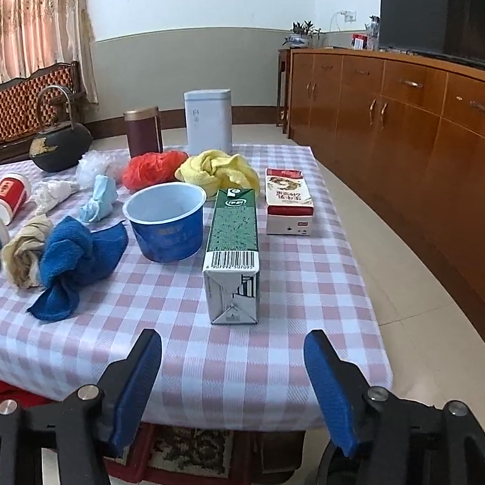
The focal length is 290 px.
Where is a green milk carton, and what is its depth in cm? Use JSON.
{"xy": [233, 252], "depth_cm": 20.0}
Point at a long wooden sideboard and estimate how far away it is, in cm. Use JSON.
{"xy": [466, 160], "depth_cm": 66.7}
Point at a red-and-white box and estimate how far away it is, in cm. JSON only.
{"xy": [287, 199], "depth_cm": 30.5}
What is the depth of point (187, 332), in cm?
21.3
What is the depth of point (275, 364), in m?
0.189
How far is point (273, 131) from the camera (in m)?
2.416
